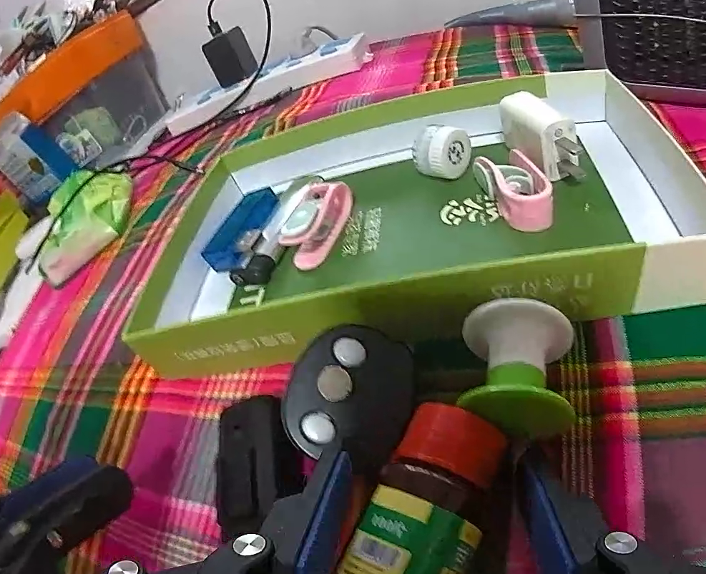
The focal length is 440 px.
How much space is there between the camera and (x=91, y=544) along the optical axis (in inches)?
5.95

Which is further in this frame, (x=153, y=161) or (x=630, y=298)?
(x=153, y=161)

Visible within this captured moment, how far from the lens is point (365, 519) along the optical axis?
9.8 centimetres

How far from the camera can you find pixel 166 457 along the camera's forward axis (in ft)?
0.550

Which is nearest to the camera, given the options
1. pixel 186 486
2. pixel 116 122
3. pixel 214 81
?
pixel 186 486

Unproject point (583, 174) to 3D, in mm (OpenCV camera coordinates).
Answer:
(101, -54, 175)

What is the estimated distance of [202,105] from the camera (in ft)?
1.559

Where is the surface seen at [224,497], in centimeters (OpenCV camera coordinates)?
(-4.2, 6.3, 12.1)

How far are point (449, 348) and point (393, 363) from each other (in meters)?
0.026

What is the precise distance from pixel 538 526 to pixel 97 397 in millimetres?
232

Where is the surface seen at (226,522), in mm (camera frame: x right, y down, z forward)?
(-41, 68, 115)

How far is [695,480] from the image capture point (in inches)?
3.45

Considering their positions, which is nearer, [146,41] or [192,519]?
[192,519]

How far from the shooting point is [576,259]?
0.381 ft

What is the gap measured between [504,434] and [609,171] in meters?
0.150

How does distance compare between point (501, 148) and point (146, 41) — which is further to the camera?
point (146, 41)

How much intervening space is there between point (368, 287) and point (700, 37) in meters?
0.253

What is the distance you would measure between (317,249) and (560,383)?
0.423 ft

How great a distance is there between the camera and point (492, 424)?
0.108 meters

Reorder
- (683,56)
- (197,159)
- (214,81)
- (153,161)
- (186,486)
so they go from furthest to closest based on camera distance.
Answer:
(214,81), (153,161), (197,159), (683,56), (186,486)

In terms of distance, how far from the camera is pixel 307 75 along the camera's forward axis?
431mm

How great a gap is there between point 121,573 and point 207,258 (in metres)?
0.182

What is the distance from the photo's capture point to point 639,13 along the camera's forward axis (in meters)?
0.181
